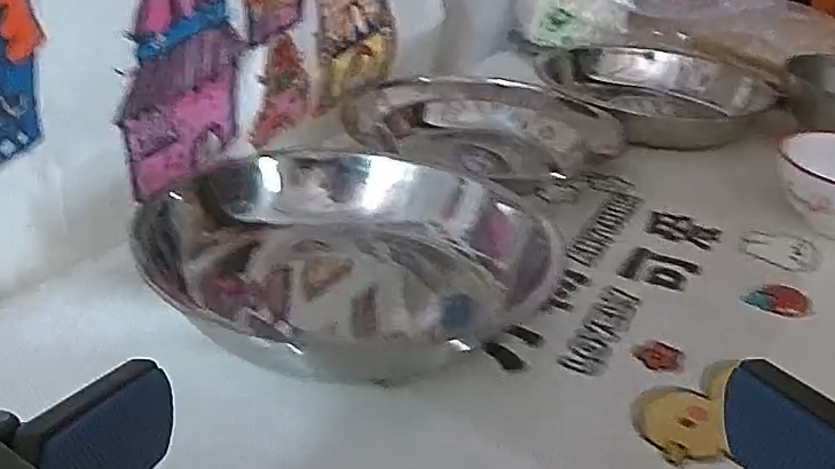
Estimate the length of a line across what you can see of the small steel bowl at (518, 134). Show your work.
Real size ≈ 15.2 cm
Edge pixels: (361, 91), (609, 159)
Apparent size = √((609 - 361)² + (159 - 91)²) = 257 px
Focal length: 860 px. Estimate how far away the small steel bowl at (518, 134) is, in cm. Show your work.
Distance = focal length × real size / apparent size = 860 × 15.2 / 257 = 50.9 cm
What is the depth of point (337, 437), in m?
0.265
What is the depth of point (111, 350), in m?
0.292
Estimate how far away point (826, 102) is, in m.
0.519
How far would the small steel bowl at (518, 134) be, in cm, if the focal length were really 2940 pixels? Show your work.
Distance = focal length × real size / apparent size = 2940 × 15.2 / 257 = 173.9 cm
